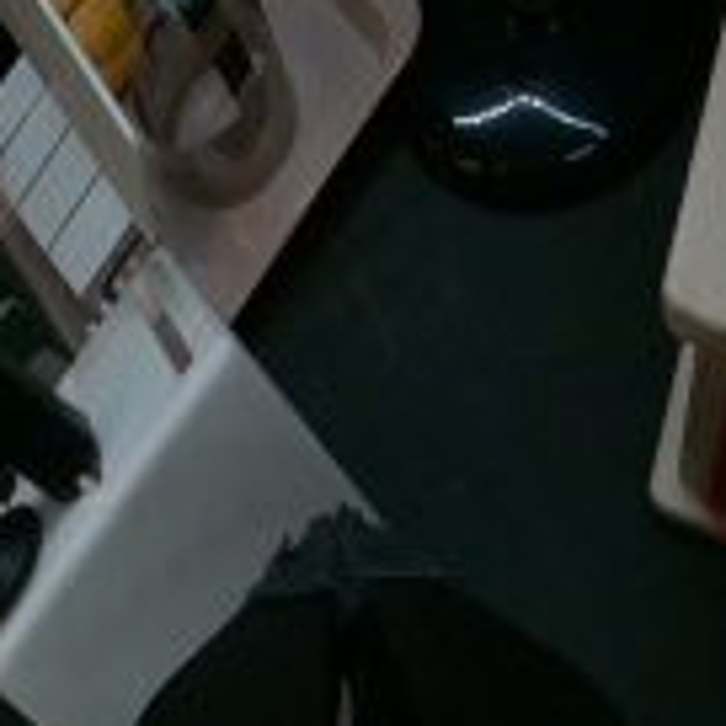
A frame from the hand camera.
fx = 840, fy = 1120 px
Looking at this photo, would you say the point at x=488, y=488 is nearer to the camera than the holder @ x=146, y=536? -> no
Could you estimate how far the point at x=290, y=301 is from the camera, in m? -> Around 0.304 m.
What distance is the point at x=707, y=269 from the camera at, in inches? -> The depth is 6.4 in.
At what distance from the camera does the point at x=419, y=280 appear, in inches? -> Looks like 11.6 in.
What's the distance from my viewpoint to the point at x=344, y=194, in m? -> About 0.309 m.
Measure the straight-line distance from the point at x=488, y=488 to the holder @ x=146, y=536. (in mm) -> approx 140 mm
